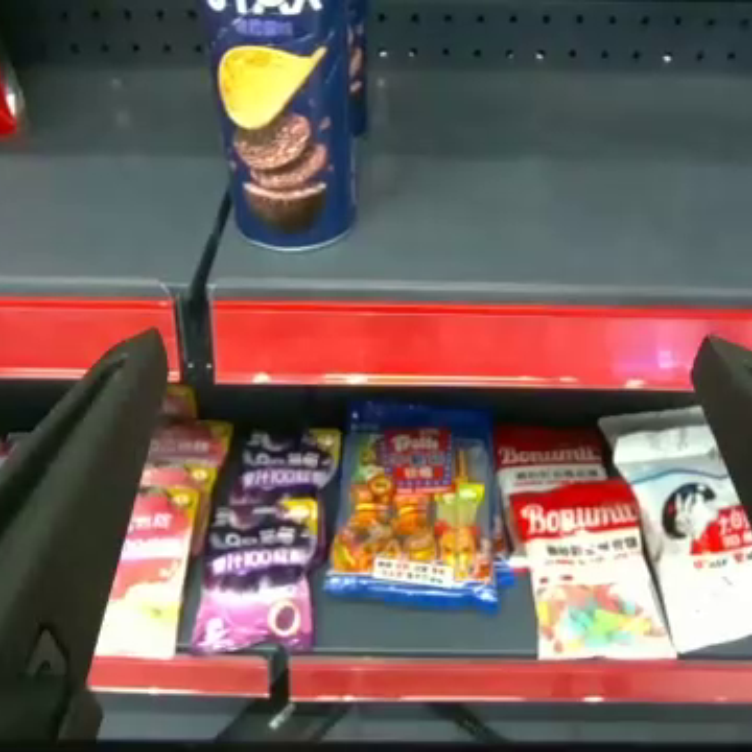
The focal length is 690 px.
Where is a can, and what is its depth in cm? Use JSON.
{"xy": [280, 38], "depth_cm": 27.9}
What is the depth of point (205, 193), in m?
0.393
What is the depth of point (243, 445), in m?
0.751
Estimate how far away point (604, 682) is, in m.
0.631
